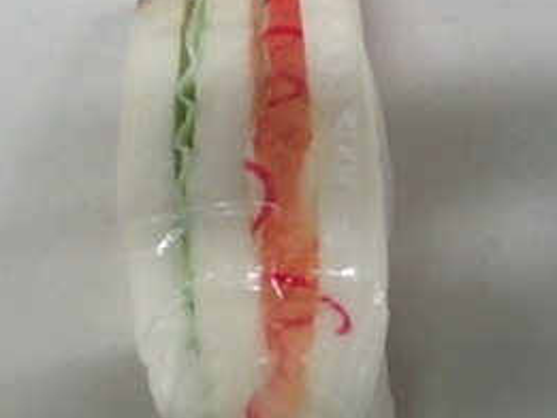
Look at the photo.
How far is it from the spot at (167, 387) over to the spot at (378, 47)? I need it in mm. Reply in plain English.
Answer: Straight-line distance, the spot at (167, 387) to the spot at (378, 47): 106 mm.
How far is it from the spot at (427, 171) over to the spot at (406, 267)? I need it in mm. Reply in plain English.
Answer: Straight-line distance, the spot at (427, 171) to the spot at (406, 267): 26 mm.
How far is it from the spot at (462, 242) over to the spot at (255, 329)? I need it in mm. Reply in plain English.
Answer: Straight-line distance, the spot at (462, 242) to the spot at (255, 329): 97 mm.
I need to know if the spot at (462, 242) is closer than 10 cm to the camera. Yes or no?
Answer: no
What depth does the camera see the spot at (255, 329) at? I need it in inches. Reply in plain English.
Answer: Seen from the camera, the spot at (255, 329) lies at a depth of 5.3 in.
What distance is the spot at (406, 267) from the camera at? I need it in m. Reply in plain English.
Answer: The distance between the lens and the spot at (406, 267) is 0.218 m.
